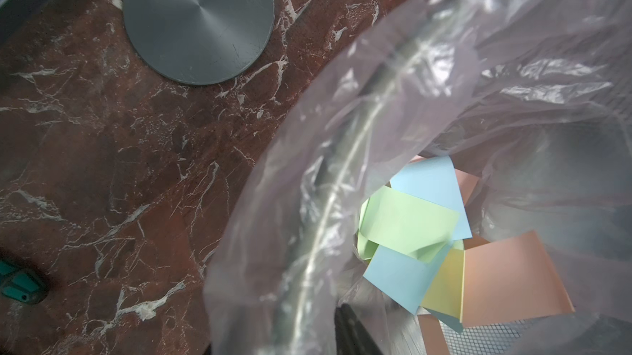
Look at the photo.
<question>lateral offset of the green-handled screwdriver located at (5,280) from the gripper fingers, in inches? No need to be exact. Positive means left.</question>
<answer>+13</answer>
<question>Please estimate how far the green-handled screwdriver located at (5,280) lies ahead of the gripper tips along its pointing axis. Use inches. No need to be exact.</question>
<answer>5</answer>
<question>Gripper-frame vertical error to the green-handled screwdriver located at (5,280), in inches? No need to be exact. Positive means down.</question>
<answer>+5</answer>
